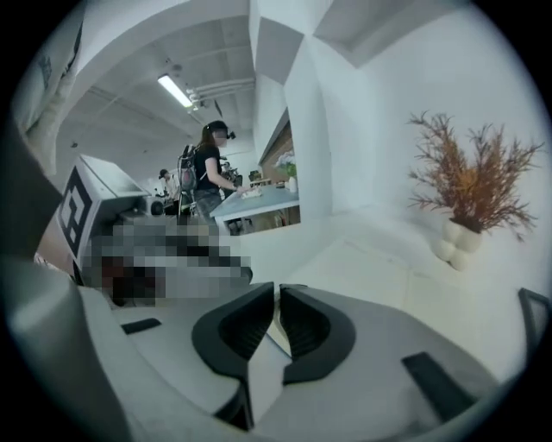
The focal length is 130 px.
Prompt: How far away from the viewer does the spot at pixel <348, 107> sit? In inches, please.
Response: Maybe 13.1 in.

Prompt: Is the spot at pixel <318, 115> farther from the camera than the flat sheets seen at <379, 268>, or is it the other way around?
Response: I think the spot at pixel <318, 115>.

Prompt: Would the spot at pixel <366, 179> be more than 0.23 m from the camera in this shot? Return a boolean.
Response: true

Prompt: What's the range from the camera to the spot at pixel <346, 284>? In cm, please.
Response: 17.6 cm or so.

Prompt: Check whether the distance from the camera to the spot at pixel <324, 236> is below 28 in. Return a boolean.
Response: true

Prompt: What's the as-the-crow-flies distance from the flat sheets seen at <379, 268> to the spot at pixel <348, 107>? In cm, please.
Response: Close to 50.2 cm.

